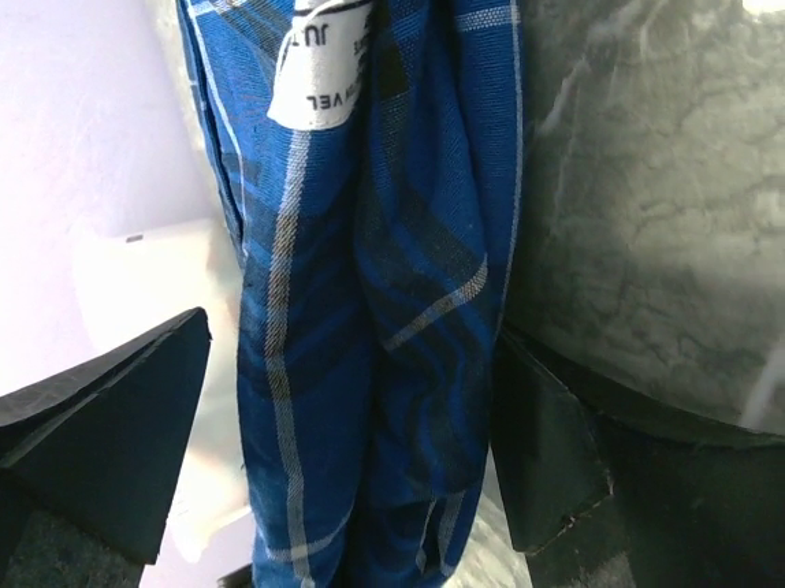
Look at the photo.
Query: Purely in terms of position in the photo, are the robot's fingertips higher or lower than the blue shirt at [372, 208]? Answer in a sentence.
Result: The robot's fingertips are lower in the photo.
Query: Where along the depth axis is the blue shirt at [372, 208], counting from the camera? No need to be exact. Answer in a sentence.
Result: Seen from the camera, the blue shirt lies at a depth of 0.10 meters.
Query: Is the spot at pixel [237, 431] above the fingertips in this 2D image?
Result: No.
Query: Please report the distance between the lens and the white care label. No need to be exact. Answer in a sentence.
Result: The white care label appears at a camera distance of 0.08 meters.
